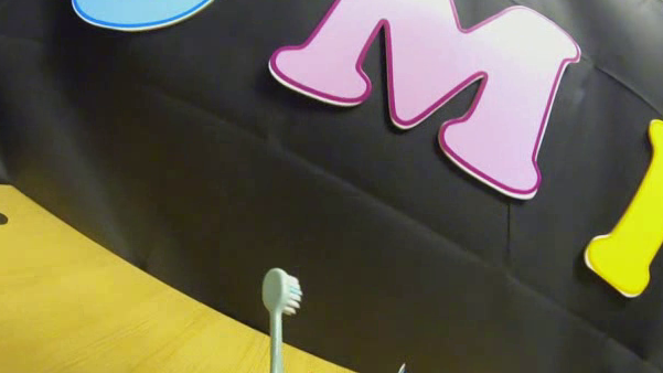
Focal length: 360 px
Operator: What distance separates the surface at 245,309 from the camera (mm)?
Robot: Approximately 413 millimeters
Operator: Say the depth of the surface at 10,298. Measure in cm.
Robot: Approximately 21.2 centimeters
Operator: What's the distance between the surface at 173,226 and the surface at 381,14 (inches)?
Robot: Approximately 15.4 inches
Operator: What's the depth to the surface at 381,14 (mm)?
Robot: Approximately 377 millimeters
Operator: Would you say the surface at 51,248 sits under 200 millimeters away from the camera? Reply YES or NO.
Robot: NO
